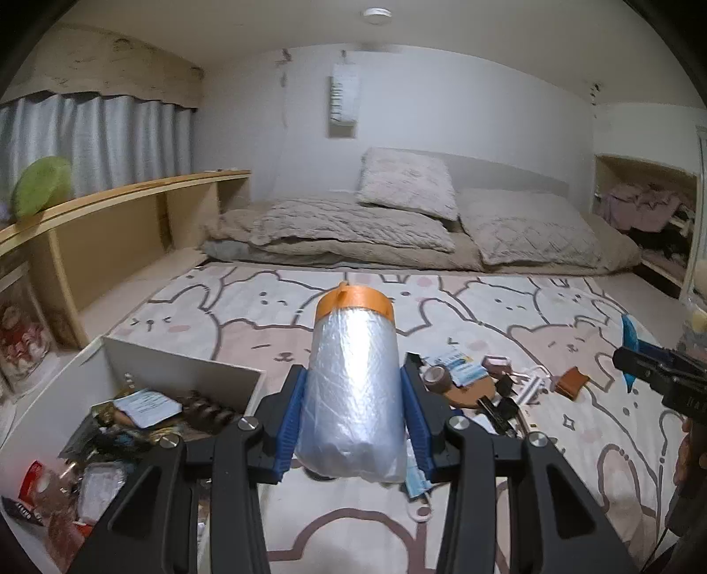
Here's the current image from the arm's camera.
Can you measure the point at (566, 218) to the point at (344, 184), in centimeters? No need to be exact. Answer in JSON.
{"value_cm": 104}
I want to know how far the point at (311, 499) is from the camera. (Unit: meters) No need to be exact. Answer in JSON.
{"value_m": 0.23}
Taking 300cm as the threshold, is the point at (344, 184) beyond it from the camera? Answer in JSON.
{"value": false}
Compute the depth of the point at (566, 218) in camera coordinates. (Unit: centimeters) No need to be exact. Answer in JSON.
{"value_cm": 88}
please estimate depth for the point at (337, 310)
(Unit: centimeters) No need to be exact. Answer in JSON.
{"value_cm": 12}
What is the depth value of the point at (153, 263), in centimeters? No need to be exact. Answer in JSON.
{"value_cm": 80}
